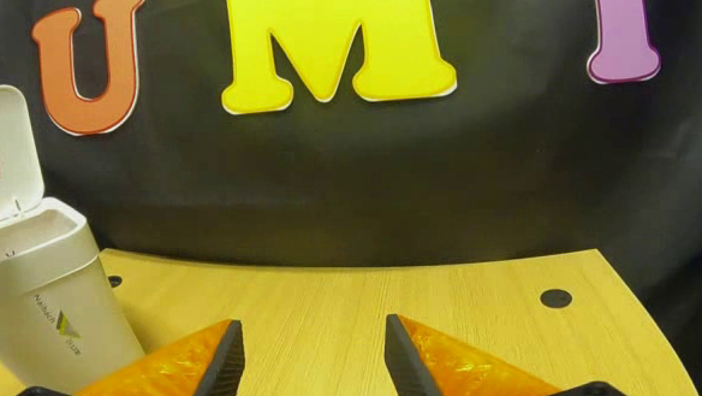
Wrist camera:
between the point at [641, 169] and the point at [126, 160] which is further from camera

The point at [126, 160]

Determine whether the point at [13, 290] or the point at [518, 224] is closer to the camera.

The point at [13, 290]

Camera-to-point at [218, 145] range? Roughly is fine.

60 cm

